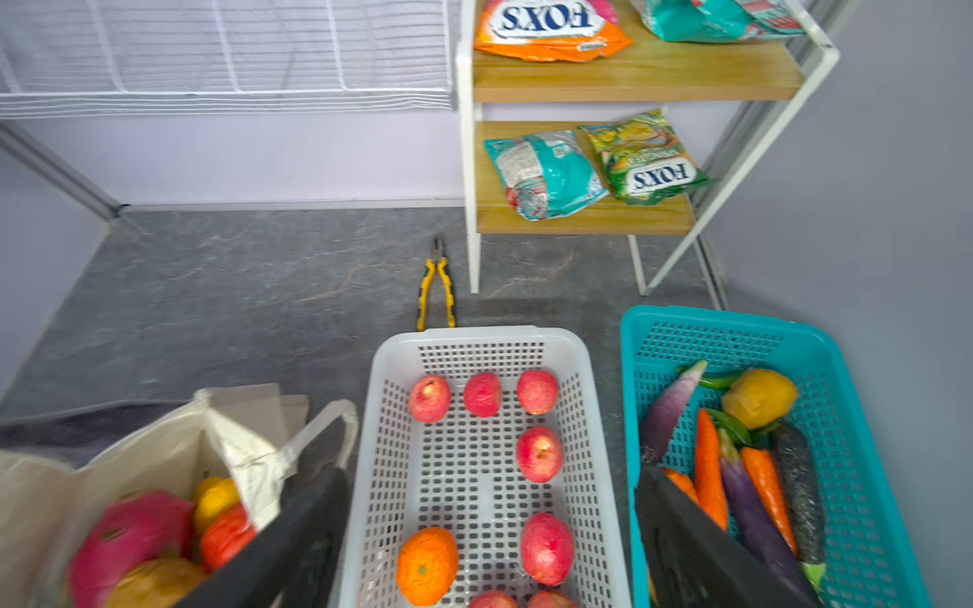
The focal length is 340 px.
Q: An arm moving in from the image's left side grabs the first object it reaches horizontally. Which is it, the dragon fruit at pixel x=143, y=528 or the teal snack packet at pixel x=549, y=176?
A: the dragon fruit
Q: On a mirror-reversed display of this view, which side of the teal snack packet at pixel x=549, y=176 would the dragon fruit at pixel x=143, y=528 show up on, left or right?
A: right
